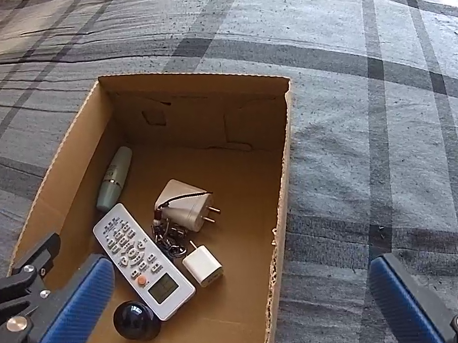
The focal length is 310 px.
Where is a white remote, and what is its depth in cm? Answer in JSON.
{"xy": [149, 271], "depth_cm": 28.3}
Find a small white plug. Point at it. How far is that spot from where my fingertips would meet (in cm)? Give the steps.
Where the fingertips would meet: pixel (246, 252), depth ~ 12.9 cm
Small white plug: pixel (205, 269), depth ~ 27.8 cm
Forward = object depth - fingertip depth = 27.8 - 12.9 = 14.9 cm
Right of the fingertips ~ -3.7 cm
Down from the fingertips ~ 5.9 cm
Total distance = sqrt(forward**2 + right**2 + down**2) = sqrt(14.9**2 + (-3.7)**2 + 5.9**2) = 16.4 cm
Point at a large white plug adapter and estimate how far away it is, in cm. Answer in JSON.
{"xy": [183, 203], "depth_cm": 31.6}
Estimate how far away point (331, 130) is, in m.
0.39
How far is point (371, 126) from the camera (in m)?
0.39
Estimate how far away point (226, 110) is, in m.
0.33
